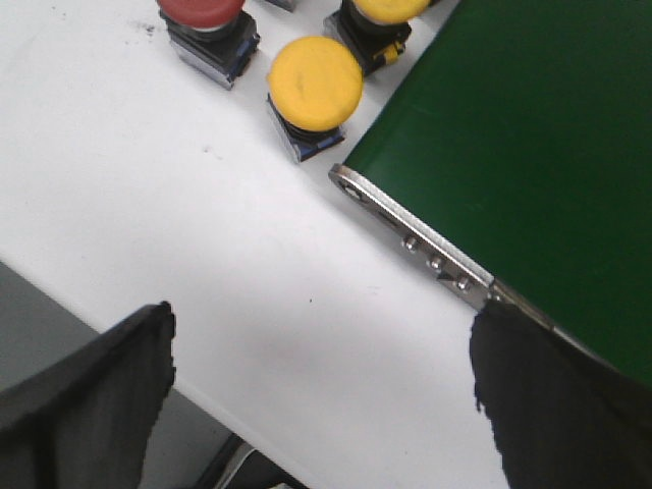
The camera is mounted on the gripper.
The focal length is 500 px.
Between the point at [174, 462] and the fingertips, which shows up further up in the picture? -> the fingertips
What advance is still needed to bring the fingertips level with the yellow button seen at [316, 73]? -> approximately 11.3 cm
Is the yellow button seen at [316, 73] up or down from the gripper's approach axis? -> up
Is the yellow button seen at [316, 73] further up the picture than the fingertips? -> yes
